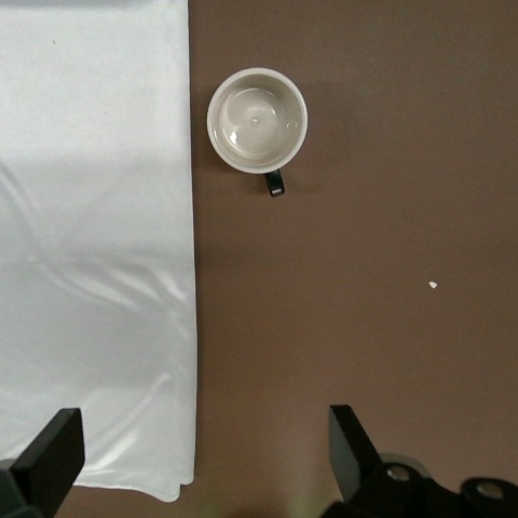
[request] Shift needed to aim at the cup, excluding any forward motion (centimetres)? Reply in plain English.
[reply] Just 3.9 centimetres right and 19.4 centimetres up.
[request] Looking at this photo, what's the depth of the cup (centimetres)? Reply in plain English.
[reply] That's 46.6 centimetres.
